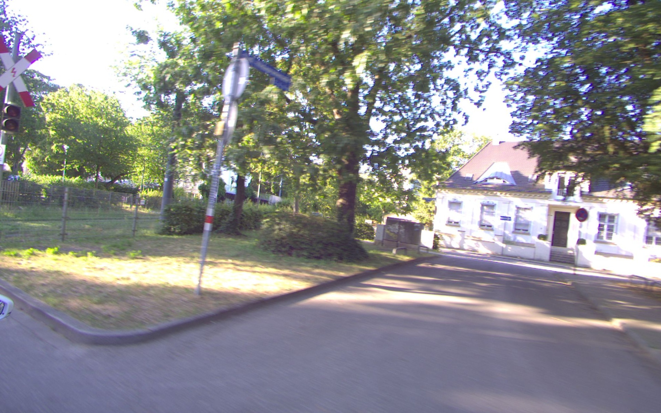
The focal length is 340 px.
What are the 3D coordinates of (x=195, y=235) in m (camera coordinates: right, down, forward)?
(-5.24, 0.73, 13.02)

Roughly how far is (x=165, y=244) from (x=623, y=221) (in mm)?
30495

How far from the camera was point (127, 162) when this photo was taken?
26.6 m

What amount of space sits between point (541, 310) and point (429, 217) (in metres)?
39.6

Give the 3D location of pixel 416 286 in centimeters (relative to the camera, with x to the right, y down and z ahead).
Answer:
(199, 161, 804)

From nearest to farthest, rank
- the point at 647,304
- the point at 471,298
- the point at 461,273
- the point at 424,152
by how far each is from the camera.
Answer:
1. the point at 471,298
2. the point at 647,304
3. the point at 461,273
4. the point at 424,152

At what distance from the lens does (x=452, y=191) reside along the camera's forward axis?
31233mm

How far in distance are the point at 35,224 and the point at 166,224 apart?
12.5ft

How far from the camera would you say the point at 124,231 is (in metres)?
11.8

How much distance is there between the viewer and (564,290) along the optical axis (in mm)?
9997

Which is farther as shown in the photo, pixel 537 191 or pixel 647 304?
pixel 537 191

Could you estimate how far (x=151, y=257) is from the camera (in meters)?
7.28

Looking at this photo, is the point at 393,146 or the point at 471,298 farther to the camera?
the point at 393,146

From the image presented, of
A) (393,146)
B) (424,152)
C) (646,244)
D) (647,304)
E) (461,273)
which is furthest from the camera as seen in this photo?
(646,244)

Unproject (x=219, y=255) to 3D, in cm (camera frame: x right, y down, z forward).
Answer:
(-281, 96, 843)

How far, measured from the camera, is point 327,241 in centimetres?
953

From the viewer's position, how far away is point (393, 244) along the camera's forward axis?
18460mm

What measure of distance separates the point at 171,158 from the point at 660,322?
1506 cm

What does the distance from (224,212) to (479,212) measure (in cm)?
2285

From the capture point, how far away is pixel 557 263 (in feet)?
81.1

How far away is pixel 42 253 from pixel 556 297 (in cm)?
1156

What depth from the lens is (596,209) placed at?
25.9 metres
